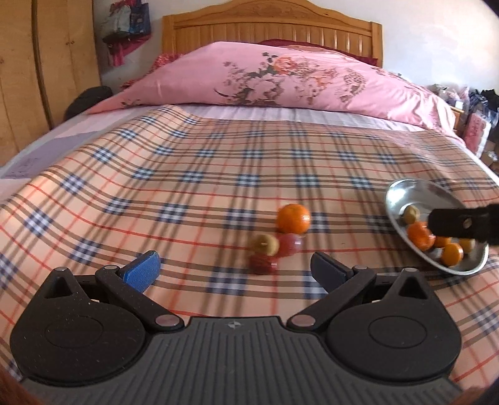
**If the metal plate at (423, 194) were pushed directly away from the centre of the photo, which way would it move in the image, left or right?**
right

**If you faced the camera, which of your ears, left or right, would be farther from the metal plate at (423, 194)?**
right

